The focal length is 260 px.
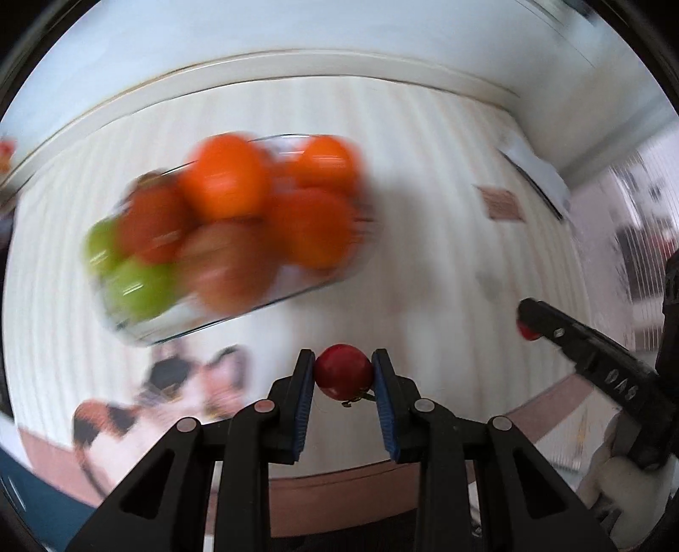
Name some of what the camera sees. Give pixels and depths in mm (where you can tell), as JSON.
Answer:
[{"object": "cream striped cloth", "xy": [424, 191], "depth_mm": 272}, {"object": "glass bowl", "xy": [271, 299]}, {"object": "small red tomato", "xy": [343, 374], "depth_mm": 114}]

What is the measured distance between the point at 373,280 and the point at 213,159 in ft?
0.568

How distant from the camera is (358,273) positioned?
24.0 centimetres

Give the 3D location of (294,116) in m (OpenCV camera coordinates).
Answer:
(-0.058, -0.212, 0.269)

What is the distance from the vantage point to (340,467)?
0.201 meters

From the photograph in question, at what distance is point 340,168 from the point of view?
0.626ft

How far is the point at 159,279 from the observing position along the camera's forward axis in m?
0.165

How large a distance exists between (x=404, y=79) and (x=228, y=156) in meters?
0.327

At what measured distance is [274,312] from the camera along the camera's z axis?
222 millimetres

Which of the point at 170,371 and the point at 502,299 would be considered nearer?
the point at 170,371

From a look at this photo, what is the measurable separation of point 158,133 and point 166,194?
21.4cm

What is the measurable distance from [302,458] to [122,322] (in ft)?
0.685

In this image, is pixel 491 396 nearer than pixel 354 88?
Yes

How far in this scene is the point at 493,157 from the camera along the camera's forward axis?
30.9 cm

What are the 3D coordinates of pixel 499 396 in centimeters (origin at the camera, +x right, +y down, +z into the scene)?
(18.0, 12.4, 23.8)

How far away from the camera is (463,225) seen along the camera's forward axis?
271 mm

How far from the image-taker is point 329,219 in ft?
0.595

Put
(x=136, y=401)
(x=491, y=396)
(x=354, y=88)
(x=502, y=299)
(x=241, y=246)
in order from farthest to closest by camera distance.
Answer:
(x=354, y=88)
(x=502, y=299)
(x=491, y=396)
(x=136, y=401)
(x=241, y=246)
